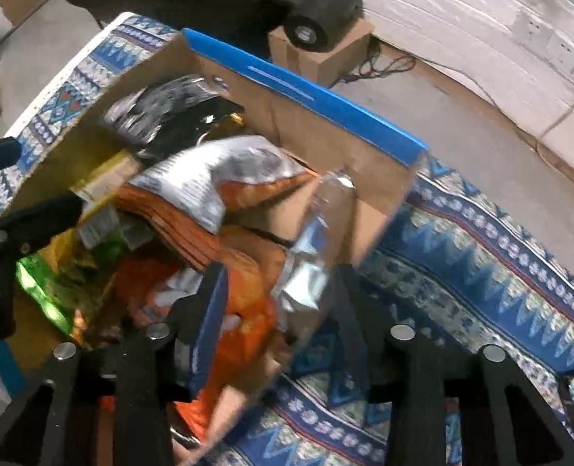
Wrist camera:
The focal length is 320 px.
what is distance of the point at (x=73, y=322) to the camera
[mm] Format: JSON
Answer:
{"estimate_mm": 200}
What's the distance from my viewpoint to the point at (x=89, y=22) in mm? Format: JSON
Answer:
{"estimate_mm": 1050}
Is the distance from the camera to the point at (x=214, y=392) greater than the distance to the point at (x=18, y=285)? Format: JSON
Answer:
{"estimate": false}
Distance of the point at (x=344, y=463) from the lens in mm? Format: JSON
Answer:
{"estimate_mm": 203}
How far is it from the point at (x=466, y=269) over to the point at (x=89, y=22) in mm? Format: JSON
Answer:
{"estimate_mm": 1701}
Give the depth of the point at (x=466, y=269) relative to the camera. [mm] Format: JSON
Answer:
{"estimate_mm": 233}
